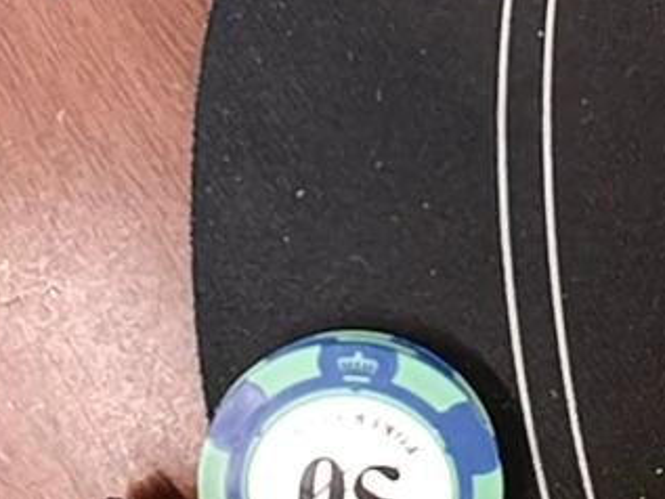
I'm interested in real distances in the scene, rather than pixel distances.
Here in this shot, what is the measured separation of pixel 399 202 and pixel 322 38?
27 mm

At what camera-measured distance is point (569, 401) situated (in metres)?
0.10

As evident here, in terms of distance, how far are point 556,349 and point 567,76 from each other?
0.131 ft

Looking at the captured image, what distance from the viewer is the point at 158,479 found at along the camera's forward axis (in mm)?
104

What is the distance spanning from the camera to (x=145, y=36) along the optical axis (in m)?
0.11

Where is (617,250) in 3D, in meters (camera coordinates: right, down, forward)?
(0.041, 0.001, 0.097)

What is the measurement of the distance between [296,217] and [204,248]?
0.047 feet

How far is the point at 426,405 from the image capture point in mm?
88

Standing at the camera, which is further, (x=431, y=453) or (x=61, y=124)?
(x=61, y=124)

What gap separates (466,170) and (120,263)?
5.4 cm

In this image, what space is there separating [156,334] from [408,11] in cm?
6.1

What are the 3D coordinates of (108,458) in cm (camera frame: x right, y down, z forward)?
(-3.5, 3.3, 10.5)

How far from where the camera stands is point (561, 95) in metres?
0.10

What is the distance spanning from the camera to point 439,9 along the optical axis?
101 millimetres

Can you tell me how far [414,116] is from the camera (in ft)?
0.33

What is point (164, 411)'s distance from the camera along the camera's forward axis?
0.343 feet

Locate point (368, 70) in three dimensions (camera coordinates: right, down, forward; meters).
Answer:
(0.005, -0.026, 0.102)

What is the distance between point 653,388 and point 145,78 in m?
0.09

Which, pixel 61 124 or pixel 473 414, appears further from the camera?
pixel 61 124

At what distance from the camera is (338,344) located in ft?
0.30
